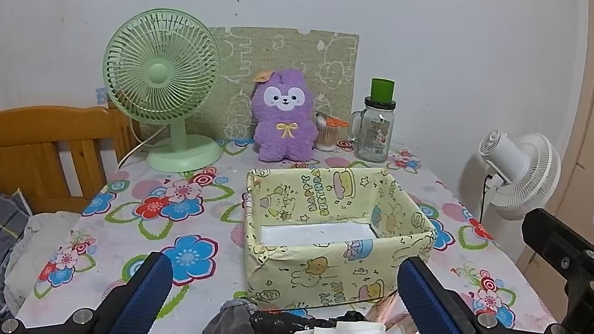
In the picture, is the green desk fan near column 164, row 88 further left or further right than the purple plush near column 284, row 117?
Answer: left
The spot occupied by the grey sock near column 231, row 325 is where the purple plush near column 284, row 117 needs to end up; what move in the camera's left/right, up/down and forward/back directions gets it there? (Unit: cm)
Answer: left 4.8; down 25.7; back 37.3
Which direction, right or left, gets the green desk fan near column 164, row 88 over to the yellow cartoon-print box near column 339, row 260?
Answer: right
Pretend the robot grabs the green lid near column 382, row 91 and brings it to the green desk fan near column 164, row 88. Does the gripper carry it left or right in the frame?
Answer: left
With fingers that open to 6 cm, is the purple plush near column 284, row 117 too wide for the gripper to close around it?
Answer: yep
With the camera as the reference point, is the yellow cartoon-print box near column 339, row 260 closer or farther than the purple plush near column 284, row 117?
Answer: closer
